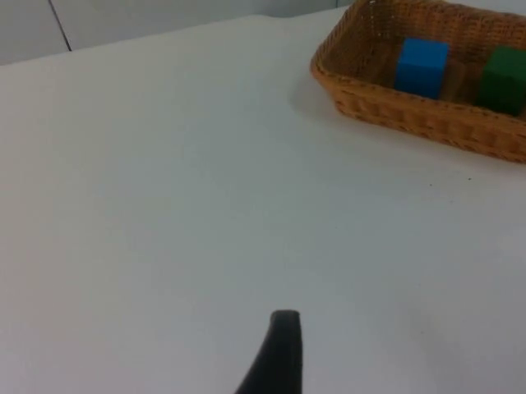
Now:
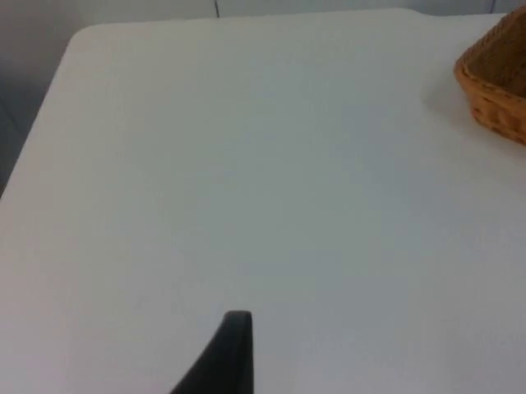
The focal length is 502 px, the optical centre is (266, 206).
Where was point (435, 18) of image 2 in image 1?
[286, 20]
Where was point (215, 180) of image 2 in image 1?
[98, 220]
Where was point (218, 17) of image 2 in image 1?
[70, 51]
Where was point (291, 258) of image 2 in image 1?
[193, 284]
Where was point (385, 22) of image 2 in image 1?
[240, 31]
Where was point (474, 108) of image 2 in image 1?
[336, 101]
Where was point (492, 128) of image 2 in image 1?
[356, 117]
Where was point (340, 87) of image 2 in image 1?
[209, 101]
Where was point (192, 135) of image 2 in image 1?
[64, 179]
